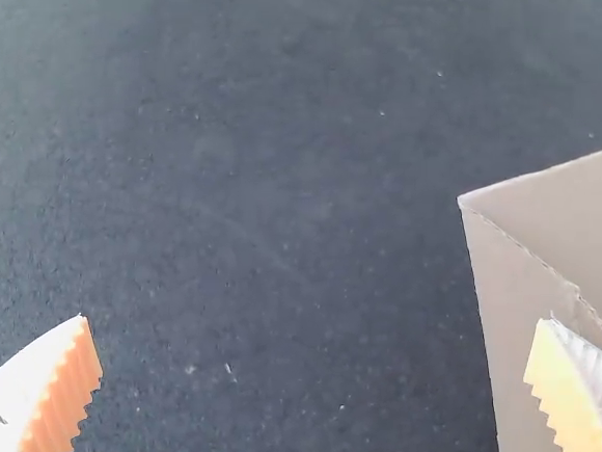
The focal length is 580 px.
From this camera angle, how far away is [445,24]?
0.41m

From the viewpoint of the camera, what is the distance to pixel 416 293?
310 mm

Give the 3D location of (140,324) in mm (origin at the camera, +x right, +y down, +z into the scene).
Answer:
(-87, 53, 295)

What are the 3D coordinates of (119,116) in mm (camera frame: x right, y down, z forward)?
(-121, -73, 358)

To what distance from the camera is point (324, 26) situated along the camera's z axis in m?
0.40

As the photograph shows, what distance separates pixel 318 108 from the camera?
366 millimetres

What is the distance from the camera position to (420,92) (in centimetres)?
37.7

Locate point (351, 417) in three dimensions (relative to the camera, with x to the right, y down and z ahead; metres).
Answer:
(0.025, 0.097, 0.278)

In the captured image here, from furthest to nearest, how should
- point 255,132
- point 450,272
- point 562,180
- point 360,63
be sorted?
point 360,63
point 255,132
point 450,272
point 562,180

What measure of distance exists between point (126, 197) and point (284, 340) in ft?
0.42

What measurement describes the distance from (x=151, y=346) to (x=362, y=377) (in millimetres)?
113

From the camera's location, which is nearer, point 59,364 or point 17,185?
point 59,364

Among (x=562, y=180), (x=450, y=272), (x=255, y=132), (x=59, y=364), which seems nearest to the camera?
(x=59, y=364)

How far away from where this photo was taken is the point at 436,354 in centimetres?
29.4

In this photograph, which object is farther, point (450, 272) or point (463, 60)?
point (463, 60)

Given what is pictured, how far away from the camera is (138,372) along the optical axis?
283 millimetres

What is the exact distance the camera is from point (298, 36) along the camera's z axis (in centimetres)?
39.7

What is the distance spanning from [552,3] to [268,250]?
355 millimetres

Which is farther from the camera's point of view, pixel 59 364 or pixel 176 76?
pixel 176 76

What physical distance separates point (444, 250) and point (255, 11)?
9.04 inches

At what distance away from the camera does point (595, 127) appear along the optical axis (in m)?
0.38

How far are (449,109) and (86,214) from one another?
0.806ft

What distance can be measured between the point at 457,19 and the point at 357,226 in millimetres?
210
